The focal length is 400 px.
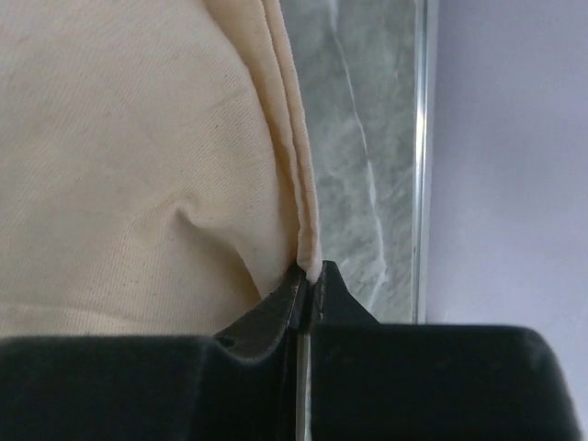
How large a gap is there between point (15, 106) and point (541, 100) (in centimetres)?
25.9

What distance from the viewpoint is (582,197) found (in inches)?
9.01

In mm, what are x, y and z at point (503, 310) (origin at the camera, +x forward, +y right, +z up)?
(319, 177, -76)

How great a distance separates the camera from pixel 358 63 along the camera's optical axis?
212 millimetres

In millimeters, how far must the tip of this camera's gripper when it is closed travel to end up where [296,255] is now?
17

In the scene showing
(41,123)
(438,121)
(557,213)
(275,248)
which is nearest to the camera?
(41,123)

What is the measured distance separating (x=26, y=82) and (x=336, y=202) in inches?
6.18

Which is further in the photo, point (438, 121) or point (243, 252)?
point (438, 121)

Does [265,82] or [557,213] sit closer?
[265,82]

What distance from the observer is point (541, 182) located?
249 mm

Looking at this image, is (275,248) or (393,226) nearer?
(275,248)

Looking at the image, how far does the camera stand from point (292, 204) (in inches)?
6.22

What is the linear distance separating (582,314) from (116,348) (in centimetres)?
31.6

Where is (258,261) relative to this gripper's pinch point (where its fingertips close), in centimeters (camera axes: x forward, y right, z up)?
(1.2, -2.3, 0.2)

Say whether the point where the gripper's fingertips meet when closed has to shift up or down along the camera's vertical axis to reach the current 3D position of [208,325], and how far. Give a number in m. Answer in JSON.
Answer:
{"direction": "down", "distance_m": 0.026}

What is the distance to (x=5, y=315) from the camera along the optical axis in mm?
146

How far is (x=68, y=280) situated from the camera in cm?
15.2

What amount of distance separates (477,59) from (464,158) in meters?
0.07

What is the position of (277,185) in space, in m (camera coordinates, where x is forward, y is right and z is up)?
(0.157, -0.006, 0.014)

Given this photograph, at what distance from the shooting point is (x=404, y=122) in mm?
247

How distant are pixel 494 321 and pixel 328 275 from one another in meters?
0.28

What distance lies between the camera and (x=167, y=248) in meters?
0.16

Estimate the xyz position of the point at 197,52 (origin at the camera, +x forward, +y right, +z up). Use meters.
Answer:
(0.143, -0.033, 0.059)

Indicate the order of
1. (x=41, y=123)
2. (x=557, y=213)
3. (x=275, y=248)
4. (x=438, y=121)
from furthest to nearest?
(x=438, y=121) → (x=557, y=213) → (x=275, y=248) → (x=41, y=123)

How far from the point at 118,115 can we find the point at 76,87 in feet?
0.05

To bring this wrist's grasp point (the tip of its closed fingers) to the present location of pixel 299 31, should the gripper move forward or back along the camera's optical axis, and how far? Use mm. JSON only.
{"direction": "forward", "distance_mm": 37}

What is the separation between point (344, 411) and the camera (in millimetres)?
29
